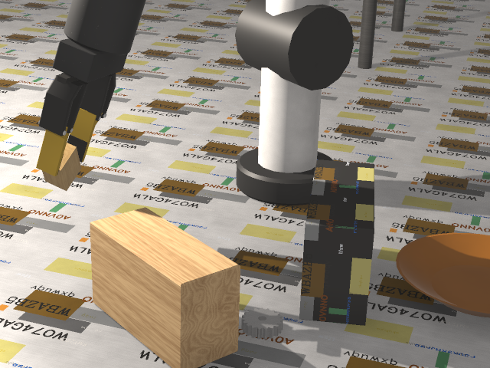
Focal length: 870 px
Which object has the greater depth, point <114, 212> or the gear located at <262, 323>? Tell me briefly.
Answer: point <114, 212>
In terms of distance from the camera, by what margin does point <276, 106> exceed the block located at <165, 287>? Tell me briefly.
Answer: Estimated 0.342 meters.
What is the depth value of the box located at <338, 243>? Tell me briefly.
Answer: It's 0.815 meters away.
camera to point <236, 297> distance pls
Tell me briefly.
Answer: Looks like 0.771 meters.
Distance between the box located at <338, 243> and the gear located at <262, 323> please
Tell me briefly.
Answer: Estimated: 0.104 meters.
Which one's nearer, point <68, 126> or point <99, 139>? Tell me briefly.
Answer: Point <68, 126>, by the look of it.
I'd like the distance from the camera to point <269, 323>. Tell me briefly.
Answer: I'd estimate 0.821 meters.
